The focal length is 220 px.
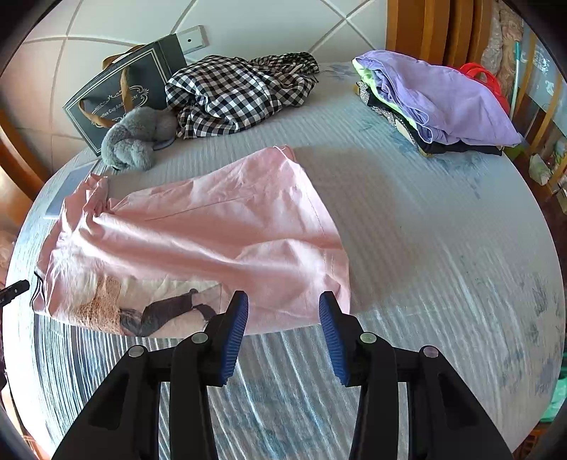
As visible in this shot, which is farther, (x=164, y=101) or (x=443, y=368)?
(x=164, y=101)

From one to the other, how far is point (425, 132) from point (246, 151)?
225 mm

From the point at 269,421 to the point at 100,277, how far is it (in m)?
0.228

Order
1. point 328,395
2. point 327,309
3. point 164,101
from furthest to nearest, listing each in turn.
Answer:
point 164,101
point 328,395
point 327,309

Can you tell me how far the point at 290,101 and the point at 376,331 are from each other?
33.2 centimetres

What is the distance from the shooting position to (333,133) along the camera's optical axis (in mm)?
271

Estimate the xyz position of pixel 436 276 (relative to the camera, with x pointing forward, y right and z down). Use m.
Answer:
(0.165, 0.144, 0.035)

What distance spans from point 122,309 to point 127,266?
45 mm

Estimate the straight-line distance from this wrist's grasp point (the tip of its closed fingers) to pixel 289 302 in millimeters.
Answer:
31

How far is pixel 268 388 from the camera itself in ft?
0.466

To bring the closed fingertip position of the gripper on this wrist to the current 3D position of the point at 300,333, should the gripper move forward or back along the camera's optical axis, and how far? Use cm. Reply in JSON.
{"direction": "forward", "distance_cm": 3.2}

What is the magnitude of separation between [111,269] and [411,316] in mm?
300

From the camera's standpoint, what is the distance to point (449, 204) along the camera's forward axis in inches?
7.78

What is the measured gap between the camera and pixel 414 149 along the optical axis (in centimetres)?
24.4

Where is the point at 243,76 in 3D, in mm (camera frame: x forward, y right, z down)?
(279, -62, -264)

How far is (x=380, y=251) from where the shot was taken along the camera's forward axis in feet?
0.605

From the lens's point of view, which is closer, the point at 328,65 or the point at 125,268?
the point at 125,268

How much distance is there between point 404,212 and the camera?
0.200m

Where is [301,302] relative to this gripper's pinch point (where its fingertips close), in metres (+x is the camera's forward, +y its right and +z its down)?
(0.027, 0.013, 0.010)

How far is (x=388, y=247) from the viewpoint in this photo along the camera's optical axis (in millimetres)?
185

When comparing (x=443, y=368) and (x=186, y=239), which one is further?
(x=186, y=239)

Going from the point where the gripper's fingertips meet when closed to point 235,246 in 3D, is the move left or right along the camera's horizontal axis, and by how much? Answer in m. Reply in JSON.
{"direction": "left", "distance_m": 0.040}

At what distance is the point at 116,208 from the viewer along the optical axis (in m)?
0.229

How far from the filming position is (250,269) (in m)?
0.169

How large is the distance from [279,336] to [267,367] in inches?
1.10

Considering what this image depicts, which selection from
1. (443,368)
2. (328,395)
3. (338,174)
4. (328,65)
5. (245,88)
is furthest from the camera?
(328,65)

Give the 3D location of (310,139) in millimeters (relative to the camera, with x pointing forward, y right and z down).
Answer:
(267, 37, -132)
